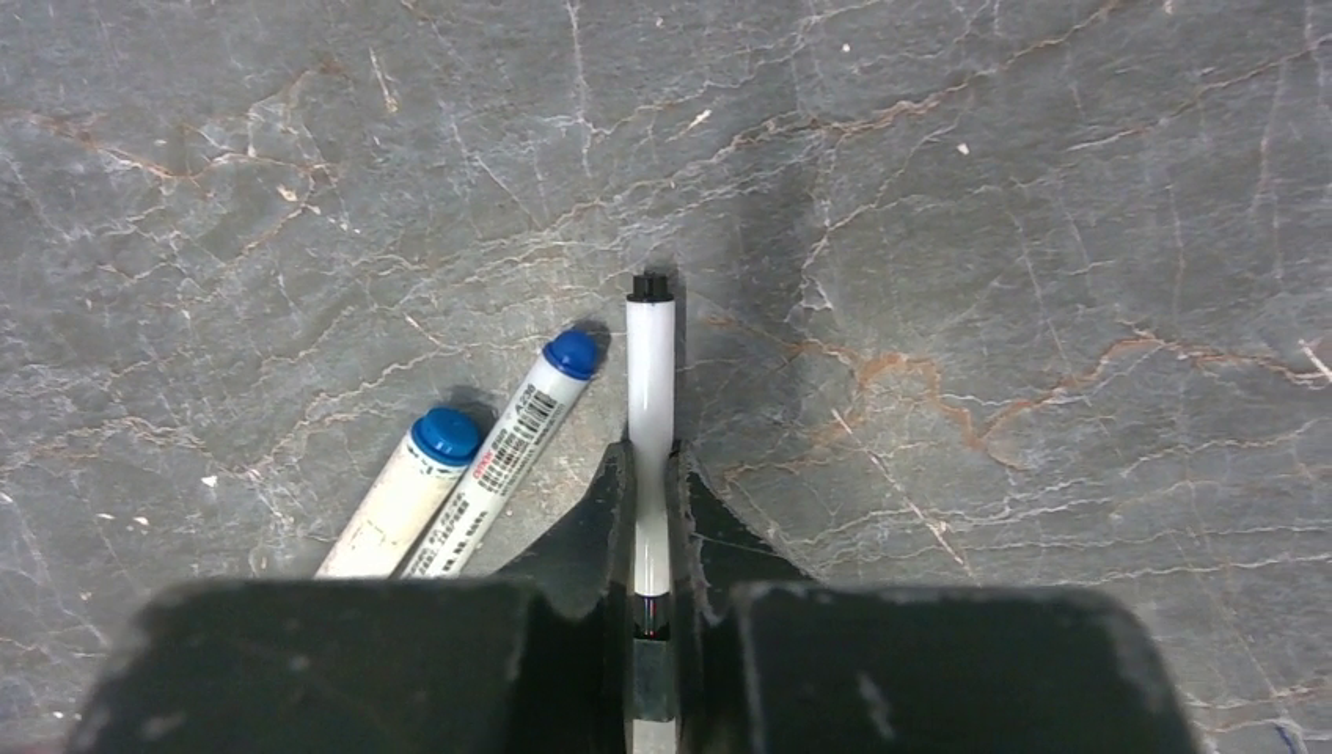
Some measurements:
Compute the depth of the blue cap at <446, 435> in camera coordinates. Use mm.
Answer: The depth is 146mm.
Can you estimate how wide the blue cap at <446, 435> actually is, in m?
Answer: Looks like 0.014m.
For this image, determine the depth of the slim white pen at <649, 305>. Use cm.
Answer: The depth is 13.6cm.
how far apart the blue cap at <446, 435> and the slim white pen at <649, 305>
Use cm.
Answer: Roughly 5.3cm.
